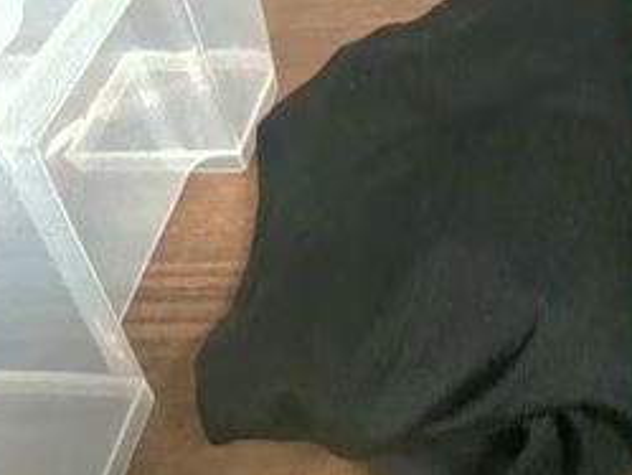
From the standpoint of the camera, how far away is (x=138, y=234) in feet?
1.024

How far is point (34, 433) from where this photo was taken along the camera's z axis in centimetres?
23.1

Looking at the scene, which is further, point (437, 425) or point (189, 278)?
point (189, 278)

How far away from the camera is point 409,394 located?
193 millimetres

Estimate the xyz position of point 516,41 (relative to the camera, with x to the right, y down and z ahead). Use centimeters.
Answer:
(6.4, -6.3, 25.7)

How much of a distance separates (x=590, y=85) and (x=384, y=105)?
0.068 m

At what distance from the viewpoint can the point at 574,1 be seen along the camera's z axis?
0.868 feet

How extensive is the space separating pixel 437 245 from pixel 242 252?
0.120 m

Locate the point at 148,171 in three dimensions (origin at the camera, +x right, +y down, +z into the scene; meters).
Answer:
(-0.057, -0.024, 0.312)

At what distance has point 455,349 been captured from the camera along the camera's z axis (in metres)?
0.190

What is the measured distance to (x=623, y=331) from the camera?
0.178 metres

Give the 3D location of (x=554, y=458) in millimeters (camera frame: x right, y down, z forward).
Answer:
(54, 50, 180)

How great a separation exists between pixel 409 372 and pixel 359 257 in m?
0.038

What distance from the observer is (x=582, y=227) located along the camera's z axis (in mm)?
195

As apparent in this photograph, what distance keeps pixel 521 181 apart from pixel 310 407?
3.09 inches

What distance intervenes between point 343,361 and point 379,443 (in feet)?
0.071

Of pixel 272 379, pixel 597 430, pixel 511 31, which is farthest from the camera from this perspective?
pixel 511 31

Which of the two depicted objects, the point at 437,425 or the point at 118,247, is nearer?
the point at 437,425

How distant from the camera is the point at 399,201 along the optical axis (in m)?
0.225

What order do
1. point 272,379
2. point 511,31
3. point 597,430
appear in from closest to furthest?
point 597,430
point 272,379
point 511,31

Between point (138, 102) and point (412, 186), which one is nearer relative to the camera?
point (412, 186)

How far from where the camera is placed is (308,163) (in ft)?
0.889

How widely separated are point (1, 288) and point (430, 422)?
0.346 feet
